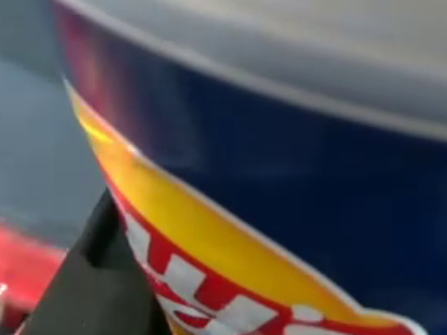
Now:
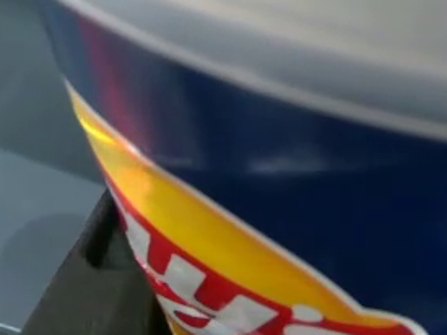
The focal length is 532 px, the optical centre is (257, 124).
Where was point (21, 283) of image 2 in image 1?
out of view
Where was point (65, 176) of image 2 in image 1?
[36, 77]
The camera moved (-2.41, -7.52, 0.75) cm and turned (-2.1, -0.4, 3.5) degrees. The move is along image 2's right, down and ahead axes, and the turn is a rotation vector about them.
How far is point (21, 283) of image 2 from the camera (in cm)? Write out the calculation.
Match in image 1: out of view, so can't triangulate
Depth ≈ 31.5 cm
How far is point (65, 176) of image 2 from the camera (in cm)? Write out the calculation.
Match in image 1: (36, 77)
Lens distortion: small
With the camera's turn undone = (36, 77) rotated by (2.1, 0.4, -3.5) degrees = (37, 71)
Parallax in y = 71 − 176 = -105 px
Pixels from centre = 71 − 124 = -53 px
Depth = (focal length × move down − pixels from centre × move ahead) ÷ parallax = (532 × (-7.52) − (-53) × 0.75) ÷ (-105) = (-4000.64 − (-39.75)) ÷ (-105) = -3960.89 ÷ (-105) = 37.7 cm
